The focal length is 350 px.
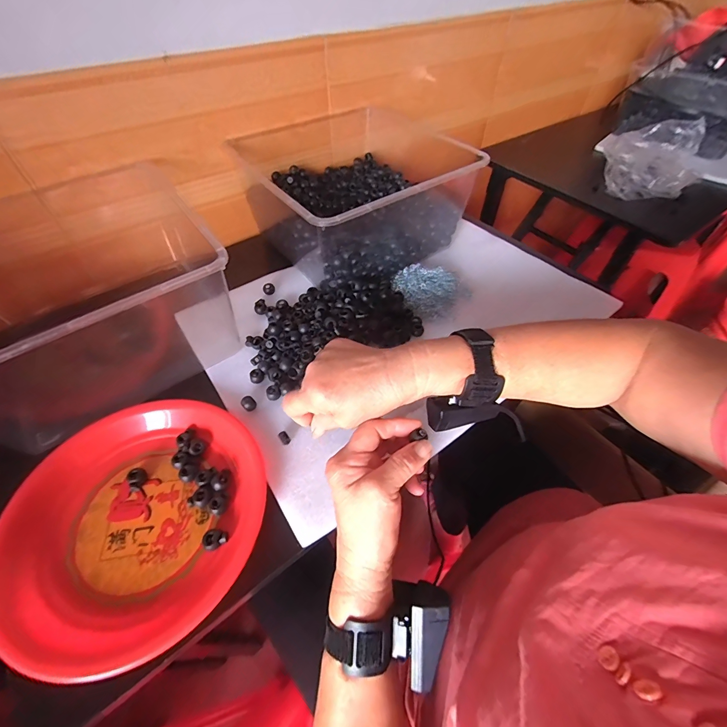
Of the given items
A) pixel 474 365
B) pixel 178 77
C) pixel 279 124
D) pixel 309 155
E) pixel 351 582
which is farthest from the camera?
pixel 309 155

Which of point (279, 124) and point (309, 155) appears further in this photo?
point (309, 155)

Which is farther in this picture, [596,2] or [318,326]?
[596,2]

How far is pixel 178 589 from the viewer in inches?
11.92

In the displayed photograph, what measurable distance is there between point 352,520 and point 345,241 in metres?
0.355

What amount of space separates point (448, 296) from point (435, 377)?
244 millimetres

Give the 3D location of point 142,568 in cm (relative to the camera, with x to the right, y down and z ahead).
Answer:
(-19.6, 18.2, 31.7)

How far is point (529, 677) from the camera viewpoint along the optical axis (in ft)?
0.728

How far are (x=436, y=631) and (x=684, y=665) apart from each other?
5.93 inches

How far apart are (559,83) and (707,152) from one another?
1.469 feet

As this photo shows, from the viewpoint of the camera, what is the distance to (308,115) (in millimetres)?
598

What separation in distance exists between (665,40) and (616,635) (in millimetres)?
1238

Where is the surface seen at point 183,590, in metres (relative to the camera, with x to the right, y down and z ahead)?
(-0.151, 0.191, 0.301)

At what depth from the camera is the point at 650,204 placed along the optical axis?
726mm

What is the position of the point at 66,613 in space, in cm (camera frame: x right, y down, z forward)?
(-24.1, 20.3, 29.1)

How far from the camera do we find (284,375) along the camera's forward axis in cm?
42.7

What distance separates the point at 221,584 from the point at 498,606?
0.759ft

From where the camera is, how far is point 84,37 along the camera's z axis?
6.146 feet

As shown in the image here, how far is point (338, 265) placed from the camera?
0.469m

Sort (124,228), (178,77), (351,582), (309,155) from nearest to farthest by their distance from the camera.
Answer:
(351,582), (178,77), (124,228), (309,155)

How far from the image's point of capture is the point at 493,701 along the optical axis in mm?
227

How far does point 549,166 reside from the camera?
88.7cm

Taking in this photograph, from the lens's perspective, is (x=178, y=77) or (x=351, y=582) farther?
(x=178, y=77)
